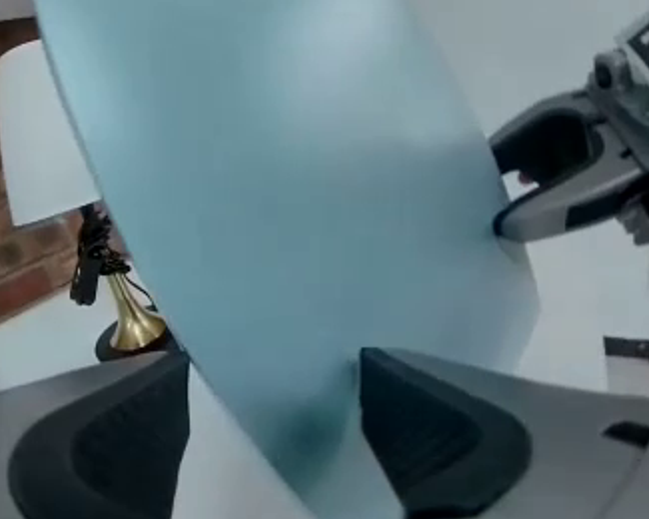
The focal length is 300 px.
Operator: Along the viewing direction, how far away is the teal box @ (280, 192)?
Robot: About 96 mm
Operator: Camera-to-point at (548, 308) range?
Robot: About 458 mm
Operator: Identify the one closer to the camera: the point at (410, 168) or the point at (322, 148).
Robot: The point at (322, 148)
Operator: Which is the more faraway one, the point at (4, 216) or the point at (72, 148)?
Robot: The point at (4, 216)
Operator: From the camera's point of view, which is nearer: the point at (54, 126) or the point at (282, 328)?
Robot: The point at (282, 328)
